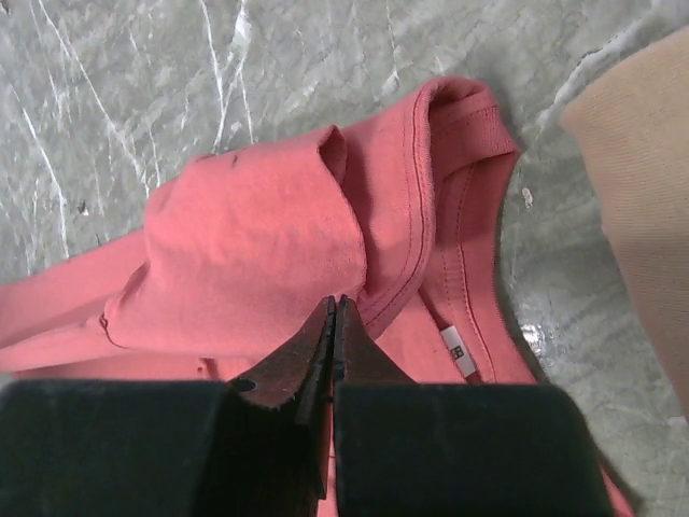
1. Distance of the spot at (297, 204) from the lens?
19.9 centimeters.
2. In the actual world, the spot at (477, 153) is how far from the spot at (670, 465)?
14.9 centimeters.
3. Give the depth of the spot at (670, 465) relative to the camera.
17.0 centimeters.
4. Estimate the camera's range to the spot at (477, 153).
17.8 centimeters.
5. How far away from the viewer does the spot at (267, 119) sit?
24.6 centimeters.
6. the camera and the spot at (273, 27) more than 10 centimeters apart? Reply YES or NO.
YES.
